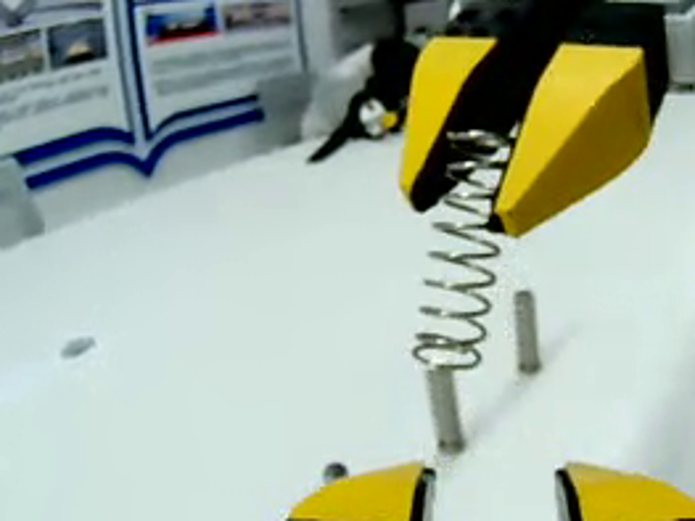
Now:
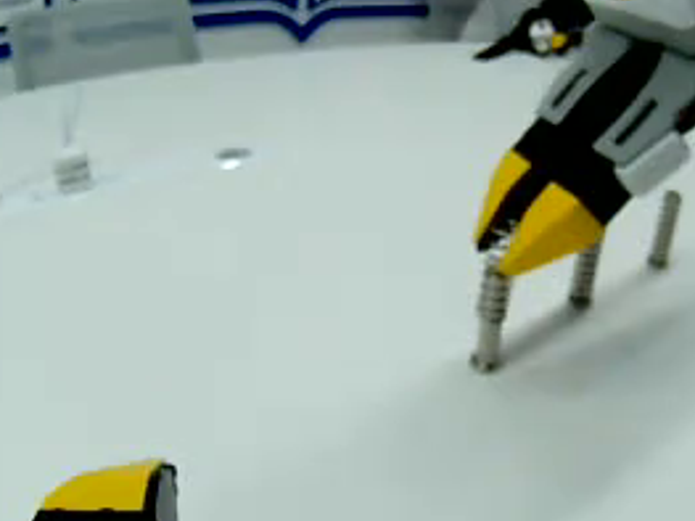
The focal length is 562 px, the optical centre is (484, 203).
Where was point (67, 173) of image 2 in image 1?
out of view
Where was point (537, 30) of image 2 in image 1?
[368, 113]
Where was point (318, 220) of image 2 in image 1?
[168, 416]
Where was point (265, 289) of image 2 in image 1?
[130, 516]
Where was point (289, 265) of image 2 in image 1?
[148, 481]
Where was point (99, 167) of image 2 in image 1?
out of view
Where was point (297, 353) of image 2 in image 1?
out of view
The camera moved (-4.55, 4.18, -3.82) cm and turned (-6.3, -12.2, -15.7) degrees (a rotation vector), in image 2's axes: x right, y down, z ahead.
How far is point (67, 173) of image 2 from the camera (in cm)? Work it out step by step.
In image 1: out of view, so can't triangulate
Depth by eye: about 39.5 cm
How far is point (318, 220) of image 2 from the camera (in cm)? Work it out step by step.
In image 1: (168, 416)
Lens distortion: too large to triangulate
Depth by eye: about 42.3 cm
